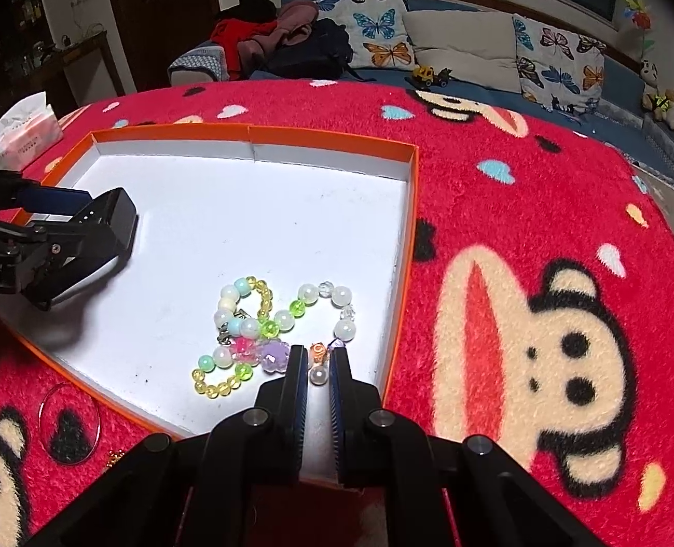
Seen from the camera, pixel <148, 214> lies at a depth of 0.192 metres.
Pixel <292, 411> sits 0.083 metres from the camera.
The distance between the lens and the blanket near <549, 223> is 0.188 metres.
